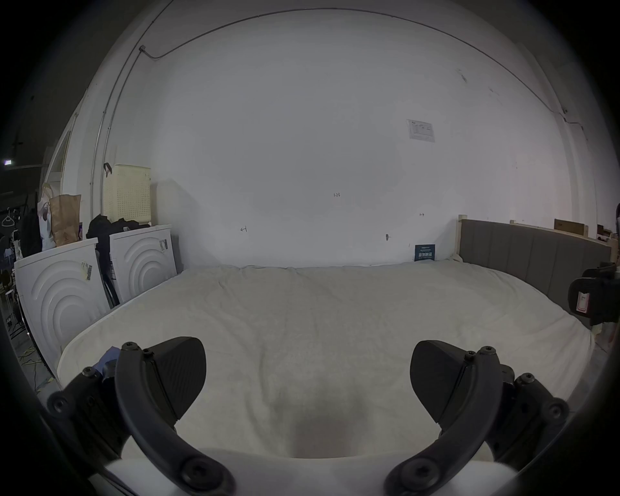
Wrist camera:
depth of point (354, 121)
1028 millimetres.

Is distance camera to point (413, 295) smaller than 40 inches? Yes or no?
Yes.

